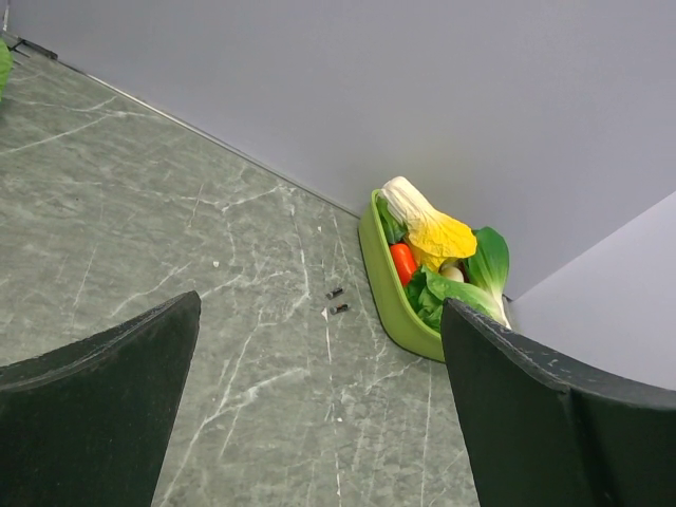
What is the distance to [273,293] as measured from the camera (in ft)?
1.92

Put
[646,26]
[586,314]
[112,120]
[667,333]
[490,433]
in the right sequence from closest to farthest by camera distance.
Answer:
[490,433], [112,120], [646,26], [667,333], [586,314]

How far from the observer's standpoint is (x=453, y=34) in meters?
0.65

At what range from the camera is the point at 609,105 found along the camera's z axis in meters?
0.75

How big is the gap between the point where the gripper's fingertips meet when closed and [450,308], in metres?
0.04

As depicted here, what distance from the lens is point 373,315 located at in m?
0.69

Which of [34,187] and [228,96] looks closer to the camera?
[34,187]

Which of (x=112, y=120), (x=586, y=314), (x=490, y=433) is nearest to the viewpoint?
(x=490, y=433)

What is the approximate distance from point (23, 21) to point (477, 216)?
2.884 feet

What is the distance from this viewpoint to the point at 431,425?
0.61 metres

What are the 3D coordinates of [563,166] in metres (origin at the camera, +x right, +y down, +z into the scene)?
(0.464, -0.184, 0.839)

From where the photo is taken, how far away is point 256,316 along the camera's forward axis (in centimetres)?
54.0

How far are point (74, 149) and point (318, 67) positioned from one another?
0.39 meters

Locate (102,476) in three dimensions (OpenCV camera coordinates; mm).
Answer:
(-51, 49, 90)

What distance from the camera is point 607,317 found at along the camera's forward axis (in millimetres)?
906

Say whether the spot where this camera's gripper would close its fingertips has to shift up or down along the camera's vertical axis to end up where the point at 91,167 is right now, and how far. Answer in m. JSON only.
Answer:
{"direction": "up", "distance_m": 0.133}

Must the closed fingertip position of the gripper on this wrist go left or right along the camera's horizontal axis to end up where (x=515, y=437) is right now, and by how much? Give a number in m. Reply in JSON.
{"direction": "right", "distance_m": 0.044}

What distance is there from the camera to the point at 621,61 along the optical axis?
27.39 inches

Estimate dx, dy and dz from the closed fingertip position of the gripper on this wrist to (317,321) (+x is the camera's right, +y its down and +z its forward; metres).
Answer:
(-0.022, 0.078, 0.455)

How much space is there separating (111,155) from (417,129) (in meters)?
0.51

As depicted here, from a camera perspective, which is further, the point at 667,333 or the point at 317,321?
the point at 667,333

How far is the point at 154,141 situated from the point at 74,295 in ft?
1.04

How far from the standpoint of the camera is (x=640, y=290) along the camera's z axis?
0.87 meters

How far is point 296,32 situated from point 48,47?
38.6 centimetres

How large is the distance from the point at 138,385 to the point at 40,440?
3.4 centimetres

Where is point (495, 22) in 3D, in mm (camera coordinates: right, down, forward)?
(251, -367, 644)
